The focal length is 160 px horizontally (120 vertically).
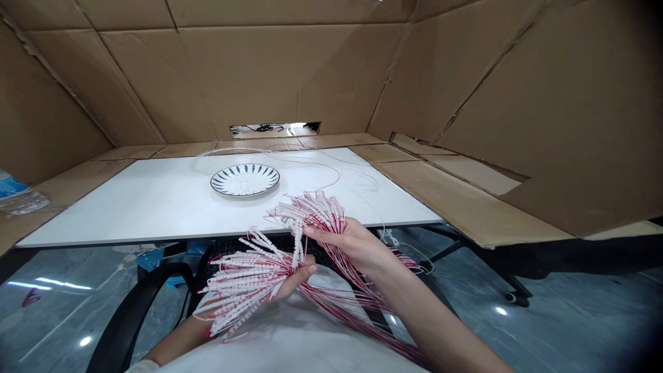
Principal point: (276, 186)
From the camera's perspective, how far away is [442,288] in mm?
825

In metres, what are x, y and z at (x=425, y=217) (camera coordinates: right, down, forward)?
(0.303, 0.084, 0.332)

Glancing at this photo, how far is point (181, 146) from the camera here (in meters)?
0.70

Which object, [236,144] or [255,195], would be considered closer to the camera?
[255,195]

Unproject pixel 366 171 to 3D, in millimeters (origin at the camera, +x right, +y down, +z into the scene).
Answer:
(271, -58, 494)

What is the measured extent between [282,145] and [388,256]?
60.9cm

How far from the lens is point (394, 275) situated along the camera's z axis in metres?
0.18

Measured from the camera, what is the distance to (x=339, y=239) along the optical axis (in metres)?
0.20

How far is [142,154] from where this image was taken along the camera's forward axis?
2.075 feet

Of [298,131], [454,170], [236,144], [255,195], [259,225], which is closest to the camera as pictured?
[259,225]

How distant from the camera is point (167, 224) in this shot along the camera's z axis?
1.163 feet

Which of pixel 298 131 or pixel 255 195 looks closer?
pixel 255 195

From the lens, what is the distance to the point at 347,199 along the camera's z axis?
1.264ft

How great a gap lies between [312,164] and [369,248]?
40.7 cm

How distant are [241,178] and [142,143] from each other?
575 millimetres

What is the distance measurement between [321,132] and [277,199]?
570mm

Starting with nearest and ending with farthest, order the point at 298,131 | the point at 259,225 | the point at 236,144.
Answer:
the point at 259,225
the point at 236,144
the point at 298,131

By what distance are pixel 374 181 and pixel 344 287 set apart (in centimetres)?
33.4

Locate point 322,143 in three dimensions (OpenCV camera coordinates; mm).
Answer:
(195, -235, 689)

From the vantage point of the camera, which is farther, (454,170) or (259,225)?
(454,170)

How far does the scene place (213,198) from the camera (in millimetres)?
412

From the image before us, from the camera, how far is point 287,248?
0.43 meters

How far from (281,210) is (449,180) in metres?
0.49
